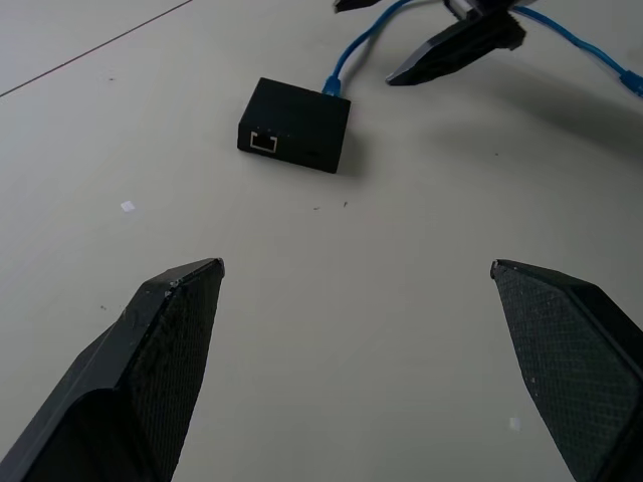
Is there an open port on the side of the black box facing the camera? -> Yes, there's an empty port on the side facing us.
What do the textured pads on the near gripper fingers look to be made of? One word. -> Rubber
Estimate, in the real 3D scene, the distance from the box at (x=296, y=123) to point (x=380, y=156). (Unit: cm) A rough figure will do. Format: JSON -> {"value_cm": 6}
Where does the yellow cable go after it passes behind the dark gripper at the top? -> The cable is blue, not yellow.
